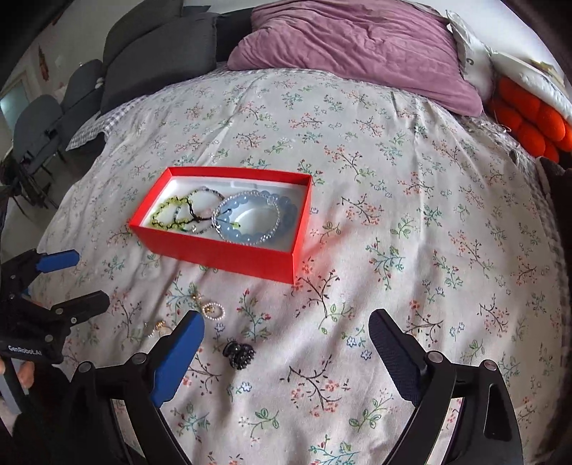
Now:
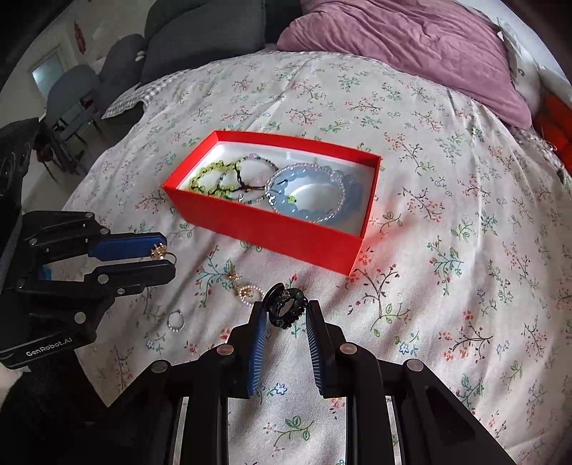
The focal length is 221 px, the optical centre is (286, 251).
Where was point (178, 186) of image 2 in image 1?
[140, 223]
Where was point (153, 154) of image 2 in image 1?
[117, 189]
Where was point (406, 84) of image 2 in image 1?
[348, 93]
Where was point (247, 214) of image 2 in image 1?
[199, 243]
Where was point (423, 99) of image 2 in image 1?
[364, 105]
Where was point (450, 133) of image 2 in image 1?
[392, 135]
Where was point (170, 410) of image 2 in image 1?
on the gripper
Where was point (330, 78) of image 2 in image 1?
[275, 97]
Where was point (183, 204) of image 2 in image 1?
[147, 238]
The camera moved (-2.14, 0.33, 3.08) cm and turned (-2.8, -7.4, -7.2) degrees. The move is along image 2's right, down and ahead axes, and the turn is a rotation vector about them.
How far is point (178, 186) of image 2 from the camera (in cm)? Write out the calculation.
Same point in image 1: (140, 223)
Lens distortion: too large to triangulate
Depth by eye ≈ 19.1 cm
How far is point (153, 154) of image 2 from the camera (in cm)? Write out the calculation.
Same point in image 1: (117, 189)
Lens distortion: too large to triangulate
Depth by eye ≈ 30.4 cm
